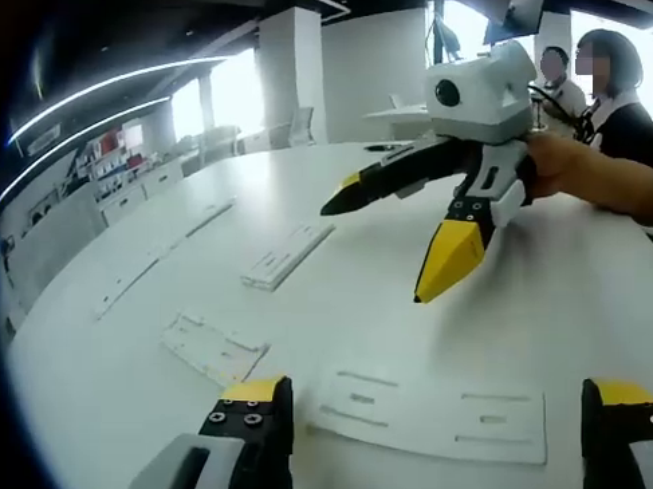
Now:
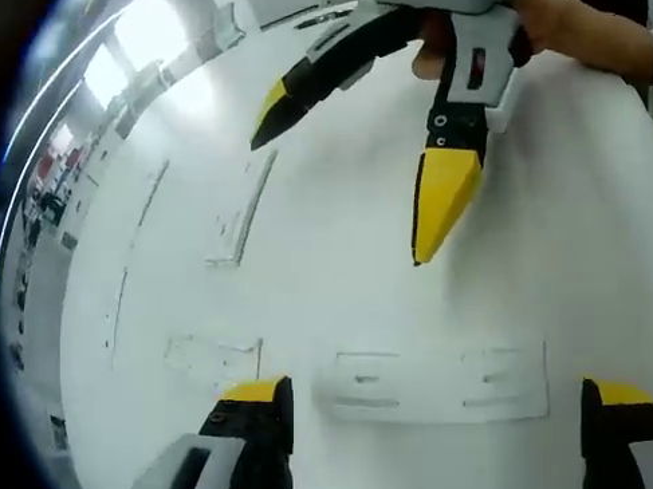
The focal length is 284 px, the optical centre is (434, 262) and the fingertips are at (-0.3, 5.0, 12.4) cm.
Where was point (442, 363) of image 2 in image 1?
[439, 399]
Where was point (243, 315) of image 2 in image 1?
[262, 324]
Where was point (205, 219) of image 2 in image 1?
[255, 250]
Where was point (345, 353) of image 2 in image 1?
[346, 372]
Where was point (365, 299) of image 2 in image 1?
[380, 337]
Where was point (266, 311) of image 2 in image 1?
[285, 327]
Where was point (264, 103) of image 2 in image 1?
[340, 184]
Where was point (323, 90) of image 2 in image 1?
[385, 190]
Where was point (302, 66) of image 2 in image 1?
[375, 167]
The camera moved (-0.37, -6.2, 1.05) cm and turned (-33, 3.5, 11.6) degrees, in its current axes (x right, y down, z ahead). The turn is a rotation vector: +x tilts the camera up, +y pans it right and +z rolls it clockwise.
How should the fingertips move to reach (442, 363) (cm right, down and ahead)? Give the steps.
Same point in image 1: (439, 399)
Lens distortion: small
Without the rotation = (439, 399) rotated by (33, -3.5, -11.6) degrees = (431, 225)
Shift in y = 225 − 363 = -138 px
Pixels from centre = 225 − 262 = -37 px
Depth = (focal length × move down − pixels from centre × move ahead) ÷ shift = (284 × (-6.2) − (-37) × 1.05) ÷ (-138) = (-1760.8 − (-38.85)) ÷ (-138) = -1721.95 ÷ (-138) = 12.5 cm
Right of the camera ≈ 0.4 cm
Down from the camera ≈ 4.6 cm
Offset = (right, down, depth) − fingertips = (0.4, 4.6, 12.5) − (-0.3, 5.0, 12.4) = (0.7, -0.4, 0.1) cm
Would closing now pinch that exact spot? yes
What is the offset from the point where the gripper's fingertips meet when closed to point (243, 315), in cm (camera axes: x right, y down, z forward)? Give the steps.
Same point in image 1: (262, 324)
Lens distortion: noticeable, but triangulation still works here
Without the rotation = (262, 324) rotated by (33, -3.5, -11.6) degrees = (235, 194)
Shift in y = 194 − 315 = -121 px
Pixels from centre = 194 − 262 = -68 px
Depth = (focal length × move down − pixels from centre × move ahead) ÷ shift = (284 × (-6.2) − (-68) × 1.05) ÷ (-121) = (-1760.8 − (-71.4)) ÷ (-121) = -1689.4 ÷ (-121) = 14.0 cm
Right of the camera ≈ -11.4 cm
Down from the camera ≈ 3.2 cm
Offset = (right, down, depth) − fingertips = (-11.4, 3.2, 14.0) − (-0.3, 5.0, 12.4) = (-11.1, -1.8, 1.6) cm
Would closing now pinch that exact spot? no
